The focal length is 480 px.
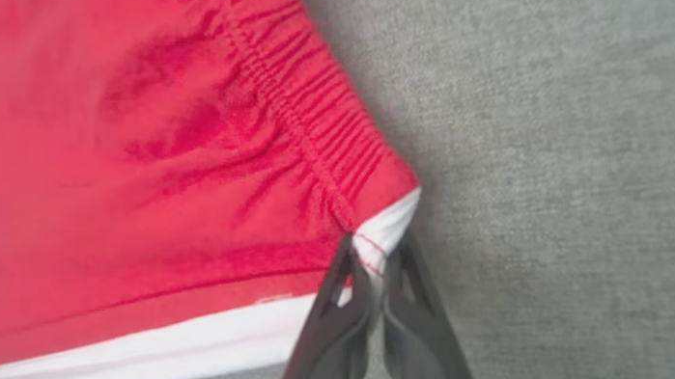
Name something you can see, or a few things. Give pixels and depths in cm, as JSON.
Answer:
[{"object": "garment", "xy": [142, 104], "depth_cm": 14.5}]

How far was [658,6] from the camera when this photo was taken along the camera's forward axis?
7.5cm

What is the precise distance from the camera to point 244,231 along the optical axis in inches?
5.07

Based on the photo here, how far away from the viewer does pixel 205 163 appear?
5.37 inches

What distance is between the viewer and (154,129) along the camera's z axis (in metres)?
0.144
